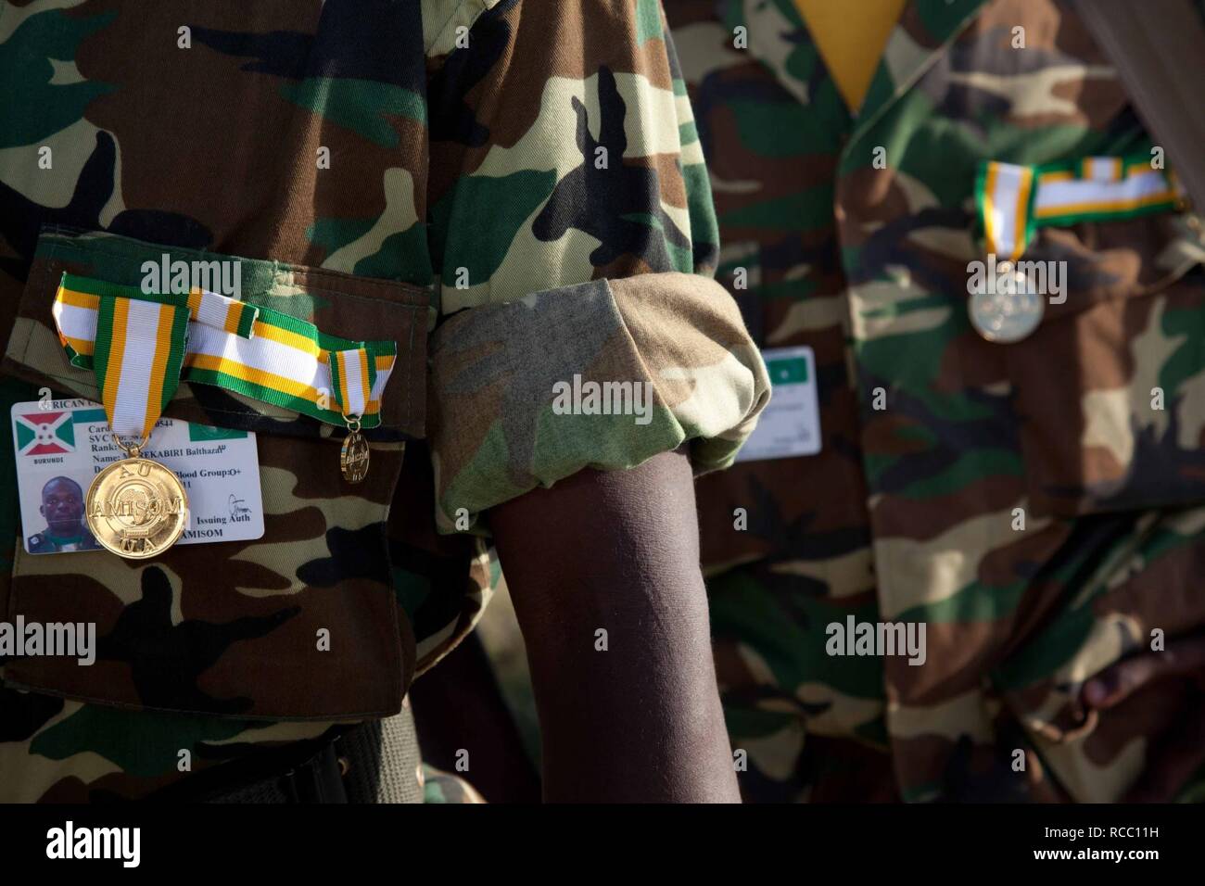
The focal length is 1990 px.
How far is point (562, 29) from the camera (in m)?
0.737
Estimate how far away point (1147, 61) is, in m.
0.539
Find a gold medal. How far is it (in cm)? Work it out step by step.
Pixel: (136, 505)
Edge pixels: (115, 434), (147, 557)
Span in pixels = sqrt((147 - 115)^2 + (557 - 434)^2) = 127 px
Real span ≈ 4.7 cm
Depth = focal length * real span / span in pixels = 1990 * 4.7 / 127 = 73.6 cm
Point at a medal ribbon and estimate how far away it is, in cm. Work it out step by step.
Pixel: (242, 351)
Edge pixels: (55, 303), (385, 385)
Span in pixels = sqrt((385 - 55)^2 + (385 - 303)^2) = 340 px
Real span ≈ 12.6 cm
Depth = focal length * real span / span in pixels = 1990 * 12.6 / 340 = 73.7 cm
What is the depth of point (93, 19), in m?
0.753
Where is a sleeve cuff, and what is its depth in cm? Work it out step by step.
Pixel: (587, 386)
Edge pixels: (428, 429), (751, 343)
Span in pixels = sqrt((751 - 428)^2 + (429 - 343)^2) = 334 px
Real span ≈ 12.1 cm
Depth = focal length * real span / span in pixels = 1990 * 12.1 / 334 = 72.1 cm
